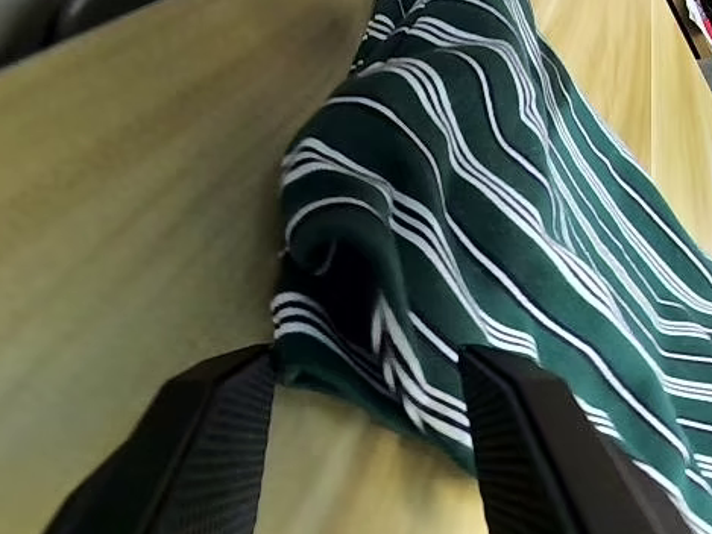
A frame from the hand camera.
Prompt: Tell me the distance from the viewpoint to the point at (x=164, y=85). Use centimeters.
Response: 11.2 centimeters.

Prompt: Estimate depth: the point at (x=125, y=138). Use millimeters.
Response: 101 millimeters.

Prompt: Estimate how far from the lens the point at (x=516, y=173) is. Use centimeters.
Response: 15.1 centimeters.

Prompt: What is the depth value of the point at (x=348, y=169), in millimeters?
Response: 110 millimeters.

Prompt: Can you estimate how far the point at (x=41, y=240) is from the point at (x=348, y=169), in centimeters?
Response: 6.2 centimeters.

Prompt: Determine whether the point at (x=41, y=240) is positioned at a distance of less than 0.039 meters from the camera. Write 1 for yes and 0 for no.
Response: 0

